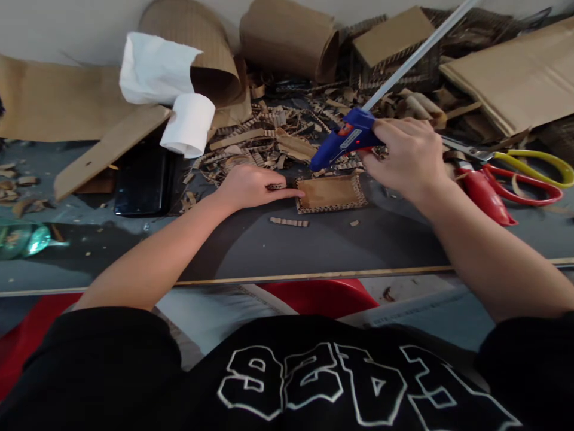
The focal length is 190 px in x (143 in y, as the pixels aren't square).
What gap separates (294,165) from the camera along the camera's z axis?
1.060 feet

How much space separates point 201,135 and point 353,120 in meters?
0.242

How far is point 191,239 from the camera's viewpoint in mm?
257

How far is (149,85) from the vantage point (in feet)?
0.946

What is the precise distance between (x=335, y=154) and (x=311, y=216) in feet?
0.389

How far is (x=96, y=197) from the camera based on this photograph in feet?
1.077

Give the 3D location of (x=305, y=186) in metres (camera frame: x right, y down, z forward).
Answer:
(0.030, -0.062, 0.302)

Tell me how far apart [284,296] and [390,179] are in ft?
1.501

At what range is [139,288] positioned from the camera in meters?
0.217

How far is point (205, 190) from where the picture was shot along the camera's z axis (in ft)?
1.038

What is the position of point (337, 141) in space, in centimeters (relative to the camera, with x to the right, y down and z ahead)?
(5.9, -11.5, 22.4)

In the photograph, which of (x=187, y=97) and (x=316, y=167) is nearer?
(x=316, y=167)

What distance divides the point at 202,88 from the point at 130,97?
0.155m

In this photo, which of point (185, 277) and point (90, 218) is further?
point (90, 218)

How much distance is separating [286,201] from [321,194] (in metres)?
0.058

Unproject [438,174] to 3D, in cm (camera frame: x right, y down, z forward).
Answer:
(16.8, -6.1, 21.6)

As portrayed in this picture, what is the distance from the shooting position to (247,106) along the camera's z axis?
0.325 meters

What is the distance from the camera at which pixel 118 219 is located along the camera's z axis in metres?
0.312

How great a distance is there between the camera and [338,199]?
0.292 meters

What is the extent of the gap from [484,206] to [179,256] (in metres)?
0.436
